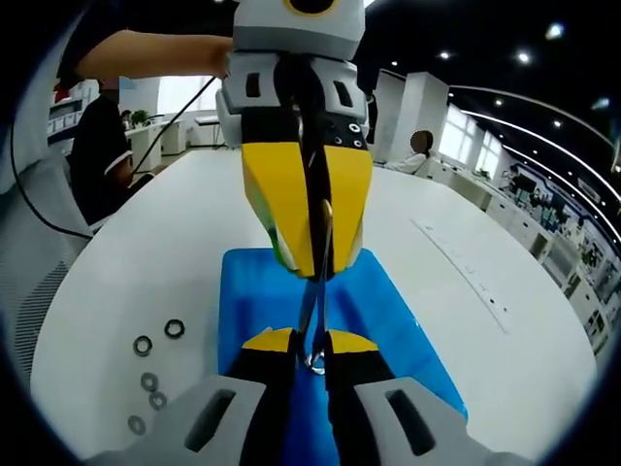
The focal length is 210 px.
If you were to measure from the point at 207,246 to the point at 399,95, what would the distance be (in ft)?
16.01

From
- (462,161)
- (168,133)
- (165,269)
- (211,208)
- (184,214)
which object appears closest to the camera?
(165,269)

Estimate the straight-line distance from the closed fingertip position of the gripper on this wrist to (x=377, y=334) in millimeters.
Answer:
55

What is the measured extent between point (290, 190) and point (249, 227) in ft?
0.70

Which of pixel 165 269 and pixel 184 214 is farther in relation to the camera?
pixel 184 214

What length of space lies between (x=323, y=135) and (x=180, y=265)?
19.7 centimetres

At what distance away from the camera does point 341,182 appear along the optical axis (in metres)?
0.08

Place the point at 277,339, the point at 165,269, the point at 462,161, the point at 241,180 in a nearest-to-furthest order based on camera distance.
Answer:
the point at 277,339 < the point at 165,269 < the point at 241,180 < the point at 462,161

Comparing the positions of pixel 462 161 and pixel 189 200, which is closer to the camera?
pixel 189 200

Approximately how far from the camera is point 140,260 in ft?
0.57

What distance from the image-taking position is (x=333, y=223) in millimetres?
77

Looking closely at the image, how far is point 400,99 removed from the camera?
344.2 cm

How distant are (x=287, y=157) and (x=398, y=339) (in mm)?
135

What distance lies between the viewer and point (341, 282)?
0.621 ft

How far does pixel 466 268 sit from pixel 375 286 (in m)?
0.24

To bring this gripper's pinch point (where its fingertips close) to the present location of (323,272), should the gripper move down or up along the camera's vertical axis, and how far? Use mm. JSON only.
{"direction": "up", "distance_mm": 49}

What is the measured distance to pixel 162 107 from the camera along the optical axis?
2.84 metres

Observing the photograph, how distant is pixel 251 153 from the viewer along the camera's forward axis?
6.9 cm

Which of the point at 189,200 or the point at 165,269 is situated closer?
the point at 165,269

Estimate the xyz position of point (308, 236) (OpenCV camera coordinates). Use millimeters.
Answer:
(-2, -1, 74)

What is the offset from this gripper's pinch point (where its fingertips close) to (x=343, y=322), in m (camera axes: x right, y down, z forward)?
(0.024, 0.013, 0.044)

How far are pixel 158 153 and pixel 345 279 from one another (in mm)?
3712

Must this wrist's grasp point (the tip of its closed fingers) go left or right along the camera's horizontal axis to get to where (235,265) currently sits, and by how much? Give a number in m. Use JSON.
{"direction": "left", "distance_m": 0.061}

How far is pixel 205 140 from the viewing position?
353.9cm

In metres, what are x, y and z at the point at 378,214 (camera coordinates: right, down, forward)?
(0.129, -0.047, 0.386)

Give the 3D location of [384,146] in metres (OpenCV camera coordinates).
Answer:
(1.568, -1.998, 3.965)

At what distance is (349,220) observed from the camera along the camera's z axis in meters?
0.08
